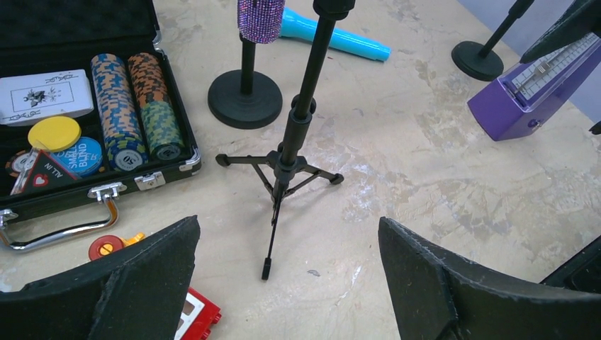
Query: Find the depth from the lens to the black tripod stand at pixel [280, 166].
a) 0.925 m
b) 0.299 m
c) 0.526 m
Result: b
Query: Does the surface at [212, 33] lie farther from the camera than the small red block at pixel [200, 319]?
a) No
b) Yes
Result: b
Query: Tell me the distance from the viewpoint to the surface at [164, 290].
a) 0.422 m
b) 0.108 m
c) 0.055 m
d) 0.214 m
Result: b
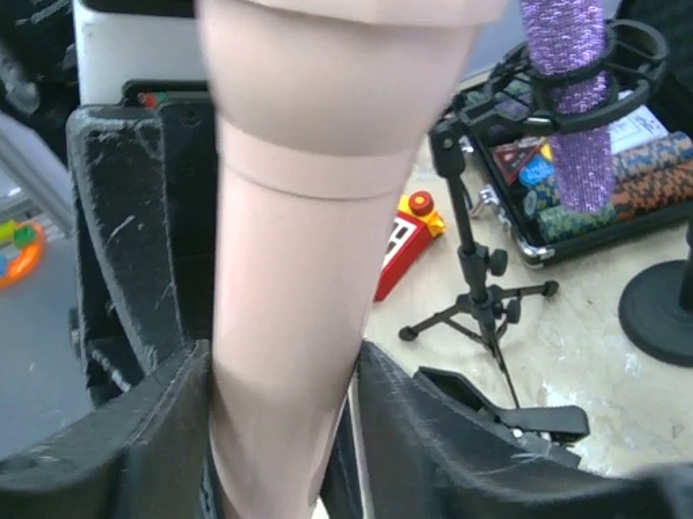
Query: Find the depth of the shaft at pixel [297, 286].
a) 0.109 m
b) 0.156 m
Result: a
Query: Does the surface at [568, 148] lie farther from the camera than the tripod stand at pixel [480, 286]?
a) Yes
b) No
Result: b
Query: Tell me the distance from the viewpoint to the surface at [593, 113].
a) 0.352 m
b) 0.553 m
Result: a
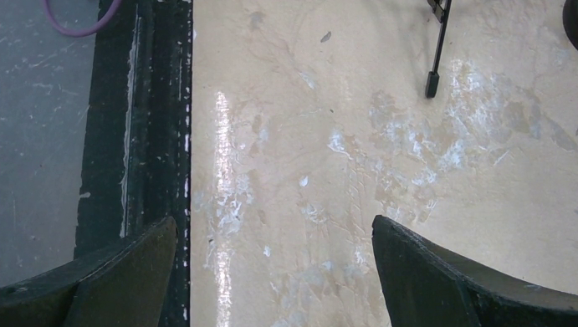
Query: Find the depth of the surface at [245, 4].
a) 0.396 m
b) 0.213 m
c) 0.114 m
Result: a
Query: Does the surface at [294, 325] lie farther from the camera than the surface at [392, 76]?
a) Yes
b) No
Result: b
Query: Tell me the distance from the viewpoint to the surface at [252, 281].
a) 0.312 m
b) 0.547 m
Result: a
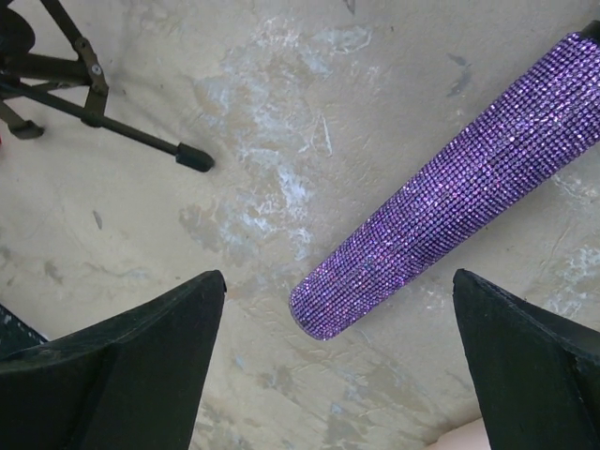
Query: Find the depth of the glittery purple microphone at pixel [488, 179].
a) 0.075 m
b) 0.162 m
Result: b
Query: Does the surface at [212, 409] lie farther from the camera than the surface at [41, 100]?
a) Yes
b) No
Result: a
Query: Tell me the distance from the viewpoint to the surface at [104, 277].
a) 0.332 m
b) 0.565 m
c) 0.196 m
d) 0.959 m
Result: a
